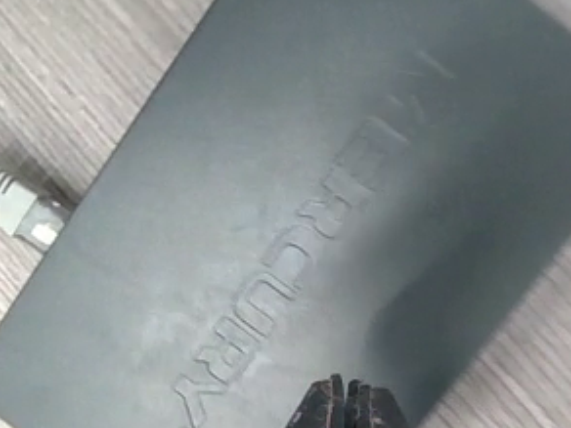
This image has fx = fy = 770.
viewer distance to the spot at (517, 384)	19.9 centimeters
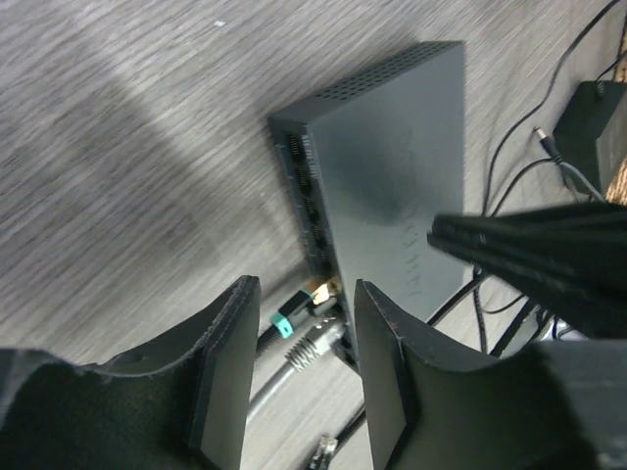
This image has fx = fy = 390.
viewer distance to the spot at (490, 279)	36.6 centimeters
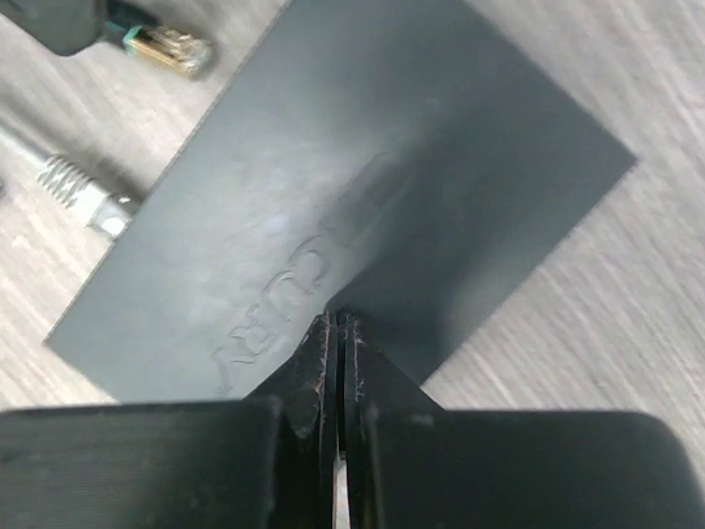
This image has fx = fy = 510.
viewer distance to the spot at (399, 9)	13.3 centimeters
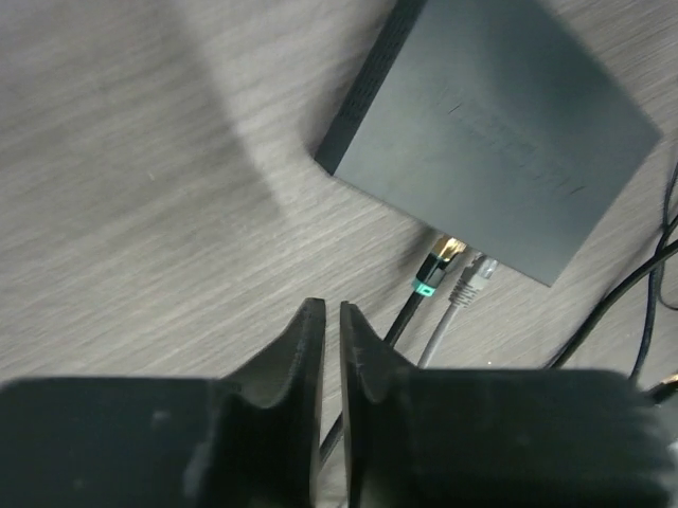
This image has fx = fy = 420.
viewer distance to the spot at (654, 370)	39.6 centimeters
